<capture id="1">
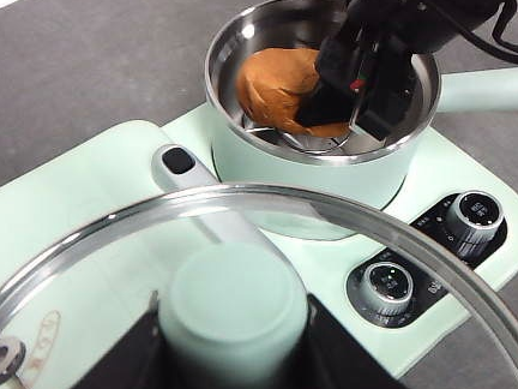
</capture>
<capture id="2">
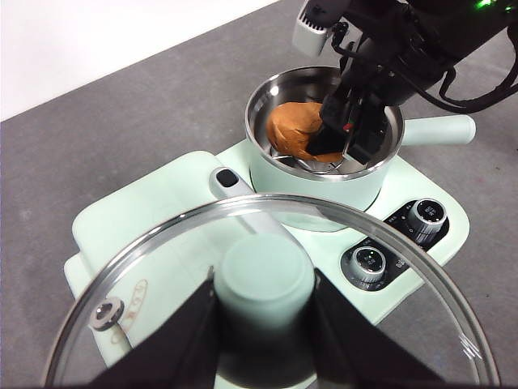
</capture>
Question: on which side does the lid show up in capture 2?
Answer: left

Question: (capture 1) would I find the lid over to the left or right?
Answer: left

